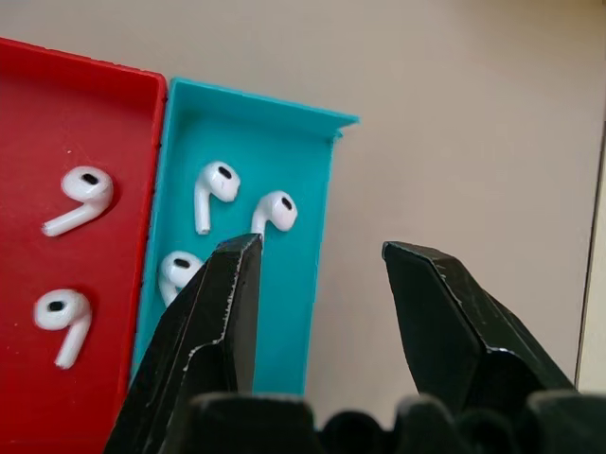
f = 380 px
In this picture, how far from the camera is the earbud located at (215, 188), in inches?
6.2 in
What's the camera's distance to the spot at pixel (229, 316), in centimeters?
6.4 cm
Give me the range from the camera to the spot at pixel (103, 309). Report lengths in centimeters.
14.9 cm
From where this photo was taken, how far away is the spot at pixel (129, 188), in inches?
6.0 in
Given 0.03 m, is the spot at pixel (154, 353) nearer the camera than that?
Nope
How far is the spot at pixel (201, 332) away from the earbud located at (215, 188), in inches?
4.0 in
